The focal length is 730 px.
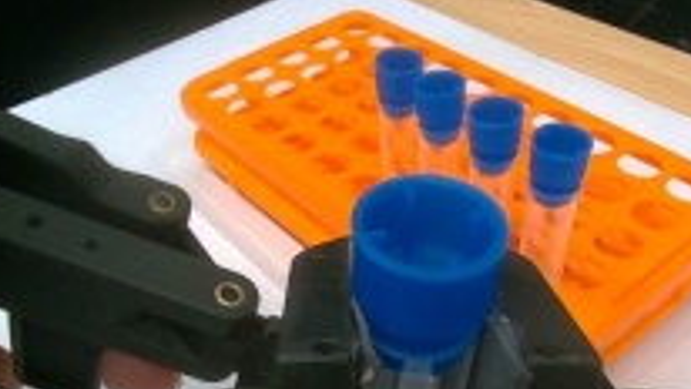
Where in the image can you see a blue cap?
(424, 266)

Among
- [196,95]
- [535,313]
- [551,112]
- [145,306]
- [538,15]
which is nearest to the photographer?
[535,313]

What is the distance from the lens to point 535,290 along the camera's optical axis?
0.295 ft

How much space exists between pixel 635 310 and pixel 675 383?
4.9 cm

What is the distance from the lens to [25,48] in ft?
3.17

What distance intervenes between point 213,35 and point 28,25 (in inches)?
21.53

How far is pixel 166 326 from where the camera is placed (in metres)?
0.12

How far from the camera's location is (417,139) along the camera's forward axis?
9.57 inches

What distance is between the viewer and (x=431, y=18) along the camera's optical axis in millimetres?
523

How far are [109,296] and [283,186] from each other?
20.3 centimetres

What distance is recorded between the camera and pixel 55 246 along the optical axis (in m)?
0.12

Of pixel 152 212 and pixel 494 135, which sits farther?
pixel 494 135

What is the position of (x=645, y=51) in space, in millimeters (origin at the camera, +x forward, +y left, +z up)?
(502, -201, 94)

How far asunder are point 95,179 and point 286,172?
18.9 centimetres

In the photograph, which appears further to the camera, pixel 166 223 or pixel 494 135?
pixel 494 135

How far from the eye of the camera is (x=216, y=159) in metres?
0.37

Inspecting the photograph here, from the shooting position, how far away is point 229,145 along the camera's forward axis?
34.6 cm

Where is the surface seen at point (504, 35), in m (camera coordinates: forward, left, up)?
(0.532, -0.113, 0.112)
